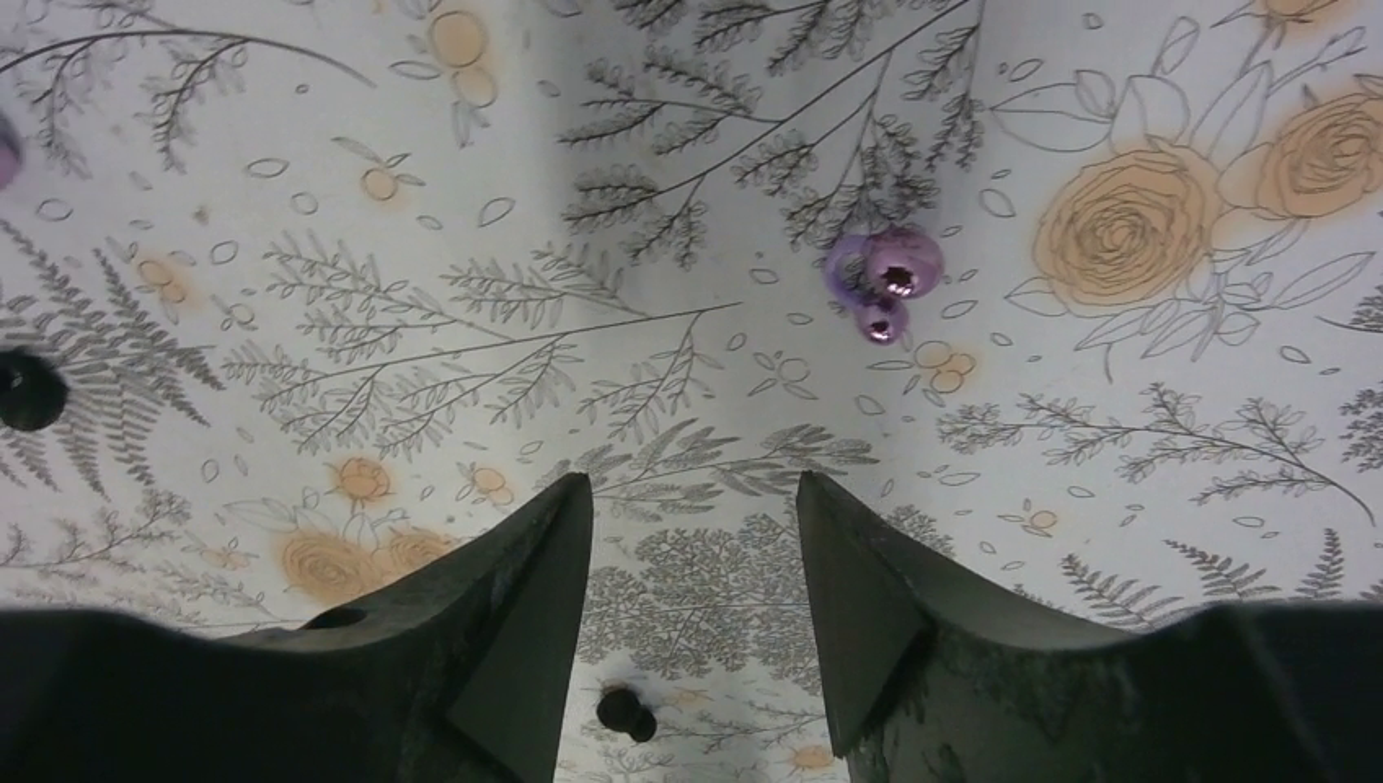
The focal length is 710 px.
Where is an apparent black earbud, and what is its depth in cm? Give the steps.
Location: (31, 382)
Opposite edges: (34, 356), (34, 431)
Size in pixels = 431 - 356 = 75 px
Real size ~ 2.4 cm
Depth = focal length * real size / size in pixels = 710 * 2.4 / 75 = 22.7 cm
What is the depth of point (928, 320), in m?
0.181
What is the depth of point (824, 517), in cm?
12.0
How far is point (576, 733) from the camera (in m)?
0.316
